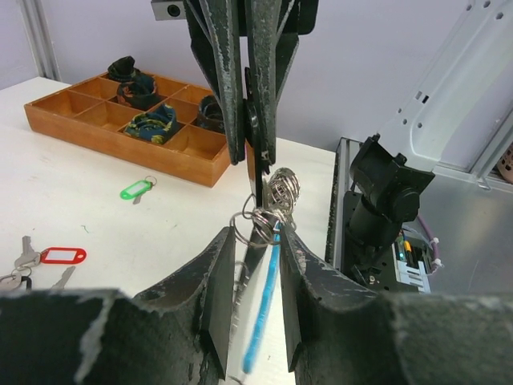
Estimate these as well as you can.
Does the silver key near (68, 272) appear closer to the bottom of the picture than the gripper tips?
Yes.
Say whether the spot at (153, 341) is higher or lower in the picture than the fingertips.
Lower.
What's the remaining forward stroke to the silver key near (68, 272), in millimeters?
73 millimeters.
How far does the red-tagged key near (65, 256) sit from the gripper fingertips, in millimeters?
315 millimeters.
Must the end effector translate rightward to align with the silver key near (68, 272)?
No.
